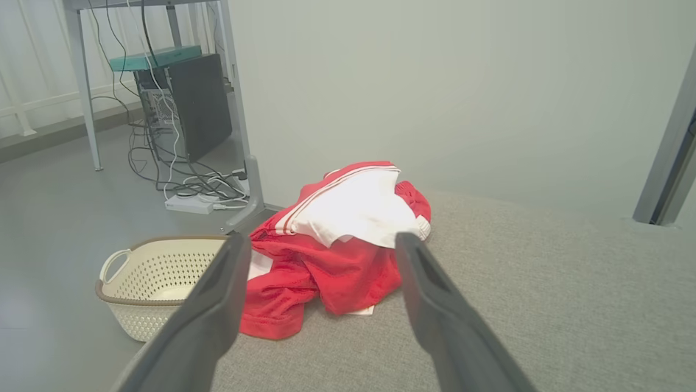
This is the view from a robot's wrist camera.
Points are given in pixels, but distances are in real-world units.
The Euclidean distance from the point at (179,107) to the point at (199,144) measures twenty-two centimetres.
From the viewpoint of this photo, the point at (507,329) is thirty centimetres away.
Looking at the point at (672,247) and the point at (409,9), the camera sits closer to the point at (672,247).
